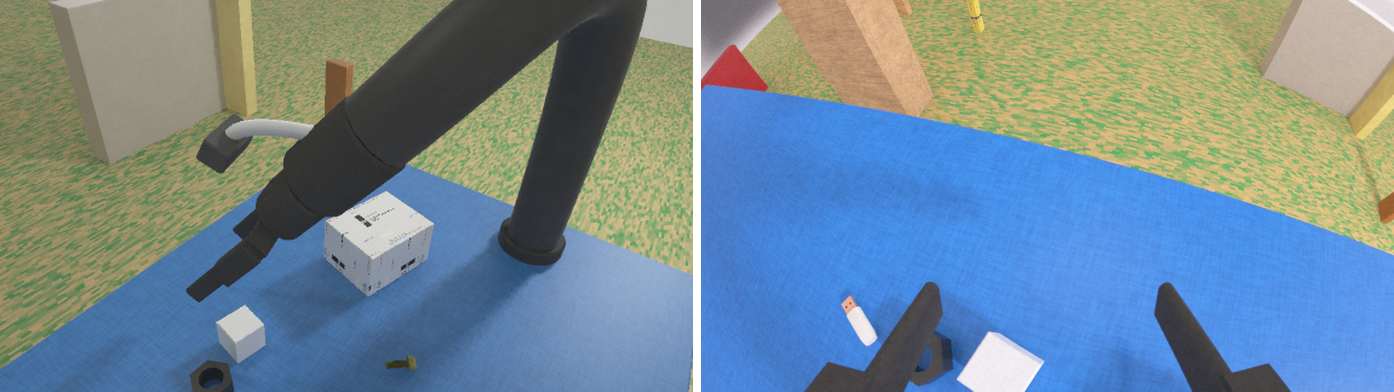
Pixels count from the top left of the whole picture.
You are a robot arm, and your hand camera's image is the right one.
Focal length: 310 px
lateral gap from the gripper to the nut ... 72 mm left
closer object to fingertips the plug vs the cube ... The cube
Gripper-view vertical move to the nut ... Down
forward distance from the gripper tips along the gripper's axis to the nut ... 30 mm
